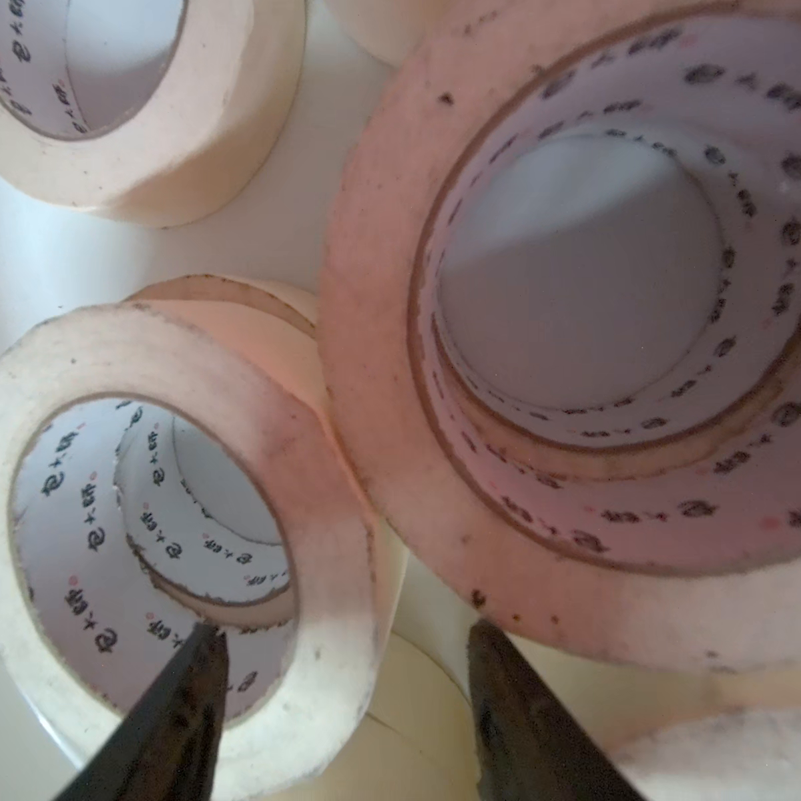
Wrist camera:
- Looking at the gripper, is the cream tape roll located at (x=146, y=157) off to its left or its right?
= left
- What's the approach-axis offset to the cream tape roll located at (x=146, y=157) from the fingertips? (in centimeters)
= 8.0
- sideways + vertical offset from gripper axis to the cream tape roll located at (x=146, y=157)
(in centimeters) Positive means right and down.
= [-5.8, -8.7]
